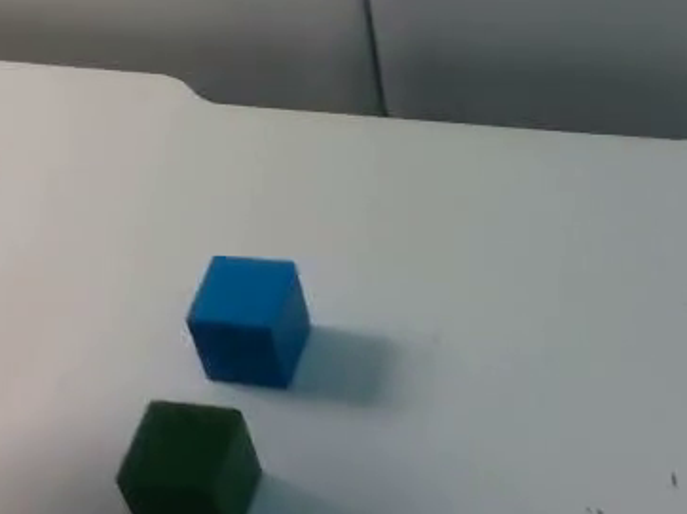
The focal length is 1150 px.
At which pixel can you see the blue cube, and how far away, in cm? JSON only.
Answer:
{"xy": [247, 319], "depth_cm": 62.1}

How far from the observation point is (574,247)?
0.698m

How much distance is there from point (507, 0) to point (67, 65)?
0.402 meters

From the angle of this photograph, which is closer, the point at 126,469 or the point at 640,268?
the point at 126,469

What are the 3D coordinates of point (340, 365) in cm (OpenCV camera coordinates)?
(-0.2, 6.1, 65.3)

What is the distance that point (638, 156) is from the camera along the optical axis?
75.4 cm

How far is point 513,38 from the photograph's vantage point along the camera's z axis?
827 millimetres

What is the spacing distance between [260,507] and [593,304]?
224 millimetres

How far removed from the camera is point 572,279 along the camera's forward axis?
2.224ft

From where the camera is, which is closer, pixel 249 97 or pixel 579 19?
pixel 579 19

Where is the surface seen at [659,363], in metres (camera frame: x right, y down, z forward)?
(0.170, 0.057, 0.621)

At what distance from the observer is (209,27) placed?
925 millimetres

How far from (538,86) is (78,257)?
34.7cm

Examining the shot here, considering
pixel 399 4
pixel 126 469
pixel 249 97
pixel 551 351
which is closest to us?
pixel 126 469

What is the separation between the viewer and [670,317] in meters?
0.644

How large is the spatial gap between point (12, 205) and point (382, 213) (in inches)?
10.24

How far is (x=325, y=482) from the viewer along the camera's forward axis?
0.592 meters

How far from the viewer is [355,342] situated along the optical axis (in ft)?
2.181
